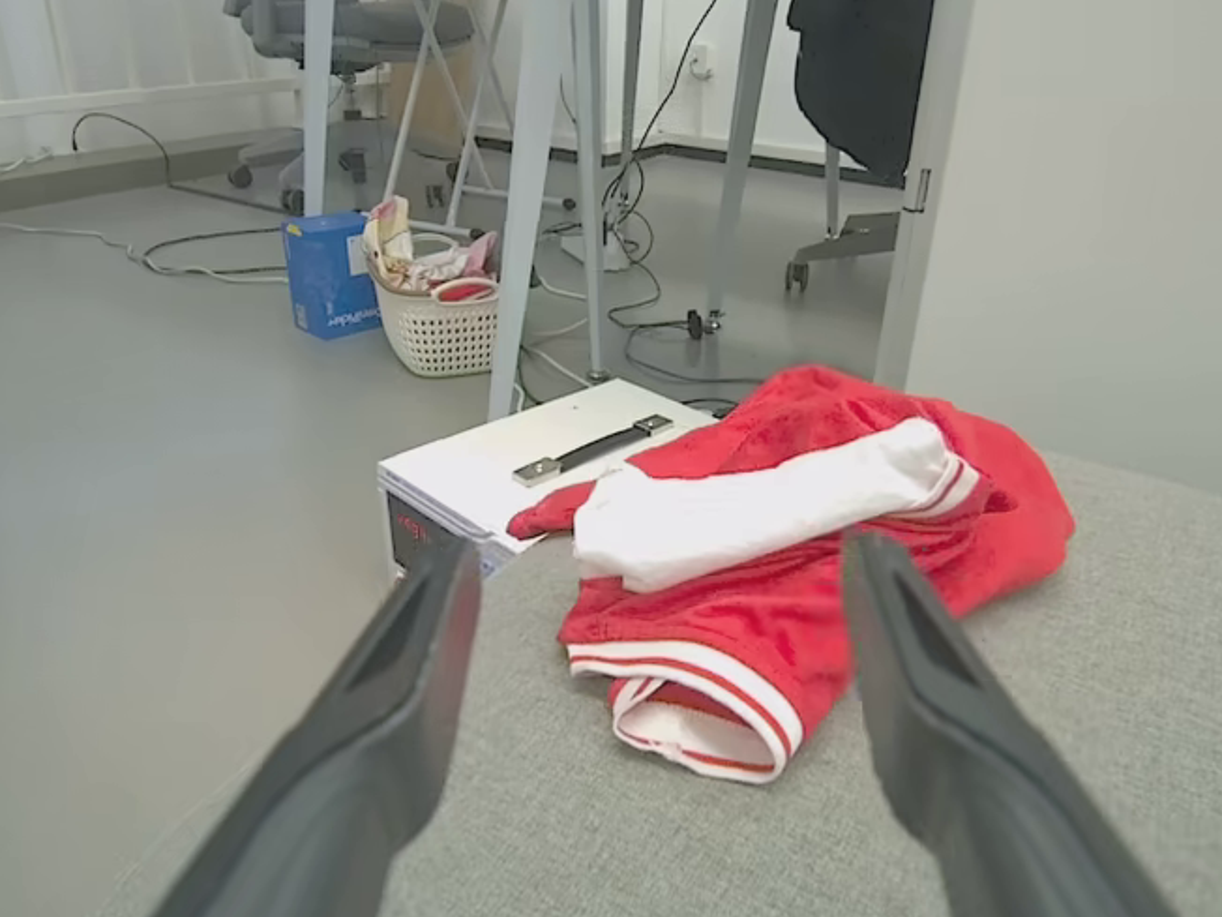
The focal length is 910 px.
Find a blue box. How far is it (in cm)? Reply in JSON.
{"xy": [334, 304], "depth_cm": 164.2}
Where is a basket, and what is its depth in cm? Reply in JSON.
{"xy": [443, 323], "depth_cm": 147.5}
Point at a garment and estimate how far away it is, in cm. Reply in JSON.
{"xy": [726, 655], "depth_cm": 29.4}
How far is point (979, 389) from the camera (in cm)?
76.4
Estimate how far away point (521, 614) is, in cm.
38.1
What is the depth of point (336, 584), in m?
1.04
